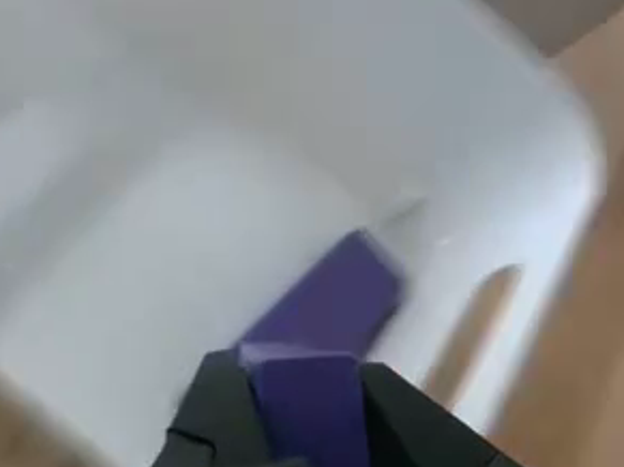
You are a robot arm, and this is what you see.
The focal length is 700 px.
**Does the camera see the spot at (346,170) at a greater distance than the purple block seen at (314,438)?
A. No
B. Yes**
B

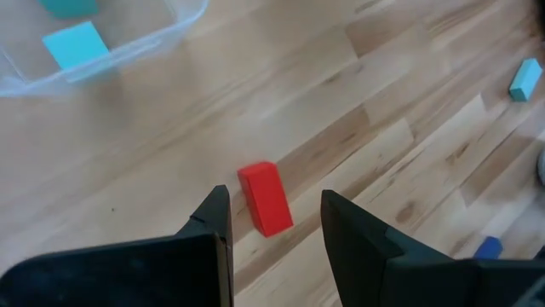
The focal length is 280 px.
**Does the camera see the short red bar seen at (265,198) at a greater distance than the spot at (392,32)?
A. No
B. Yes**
A

